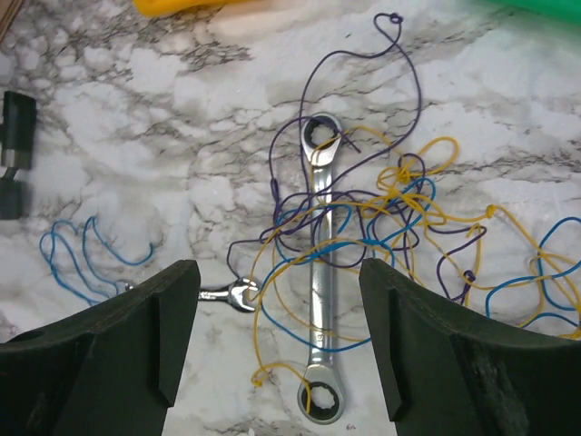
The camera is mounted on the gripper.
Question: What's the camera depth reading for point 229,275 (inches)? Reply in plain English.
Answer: Somewhere near 11.7 in.

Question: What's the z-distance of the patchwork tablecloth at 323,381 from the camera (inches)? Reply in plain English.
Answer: I can't see the patchwork tablecloth here.

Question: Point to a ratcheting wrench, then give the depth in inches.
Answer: 320,263, 10.6 in

